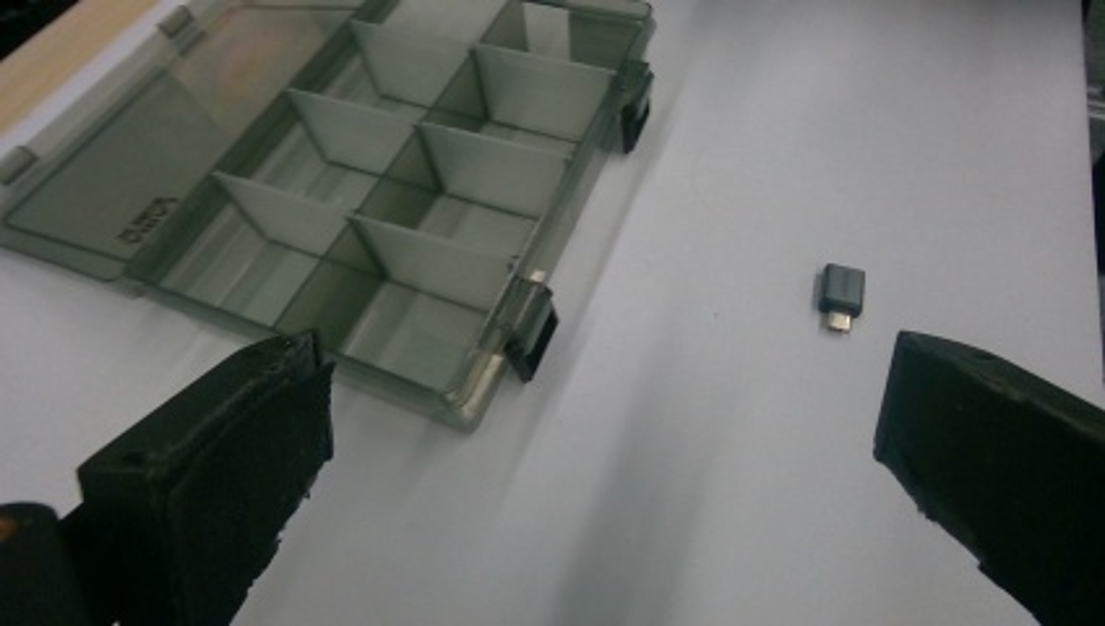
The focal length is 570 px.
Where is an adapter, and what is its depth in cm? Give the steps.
Position in the image: (843, 290)
Edge pixels: (840, 267), (840, 332)
Span in pixels = 332 - 267 = 65 px
Real span ~ 2.5 cm
Distance from the camera = focal length * real span / span in pixels = 570 * 2.5 / 65 = 21.9 cm
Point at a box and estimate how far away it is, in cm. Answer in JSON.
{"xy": [431, 262], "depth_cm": 20.4}
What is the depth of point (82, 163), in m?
0.276
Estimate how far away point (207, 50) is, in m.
0.314
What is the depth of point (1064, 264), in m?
0.219
